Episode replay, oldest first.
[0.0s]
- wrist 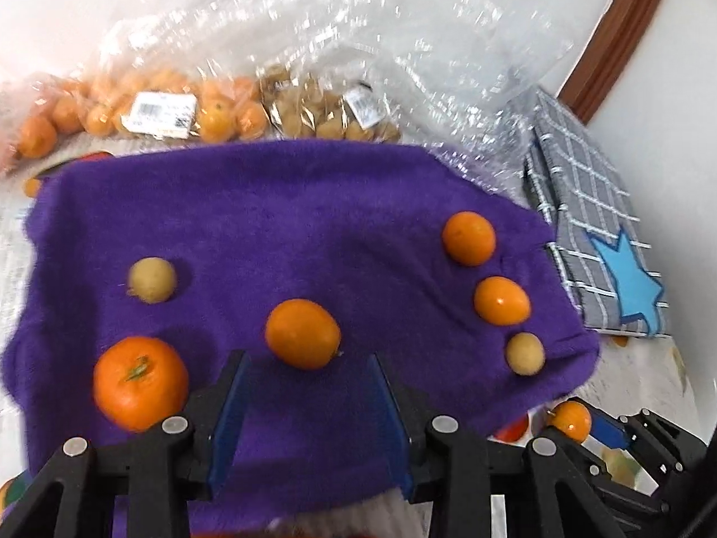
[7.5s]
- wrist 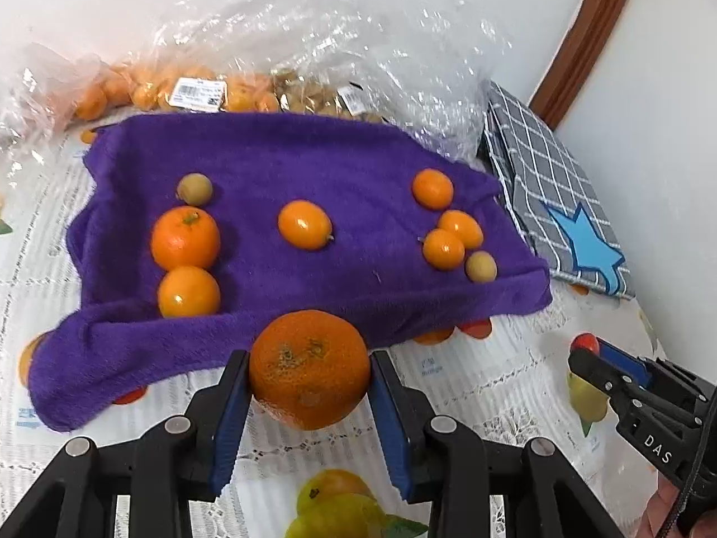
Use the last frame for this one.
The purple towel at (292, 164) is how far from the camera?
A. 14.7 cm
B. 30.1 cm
B

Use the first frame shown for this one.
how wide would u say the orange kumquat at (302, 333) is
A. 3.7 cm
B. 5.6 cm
A

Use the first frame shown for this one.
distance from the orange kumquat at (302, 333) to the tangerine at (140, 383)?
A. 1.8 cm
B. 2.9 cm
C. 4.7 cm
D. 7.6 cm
D

